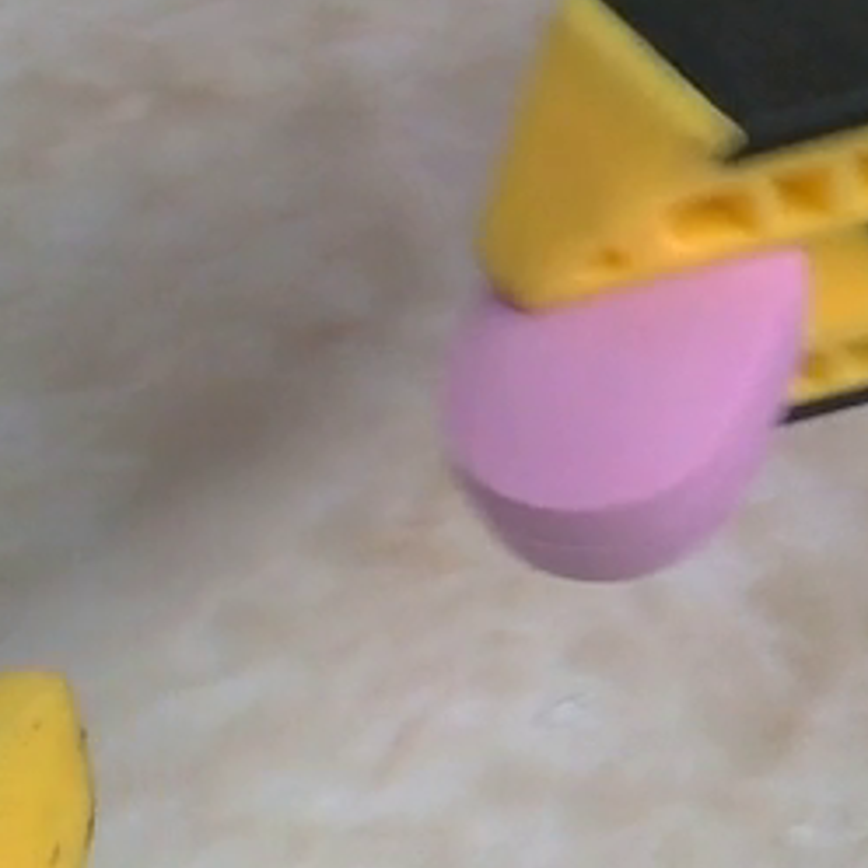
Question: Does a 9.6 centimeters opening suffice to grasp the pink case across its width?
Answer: Yes.

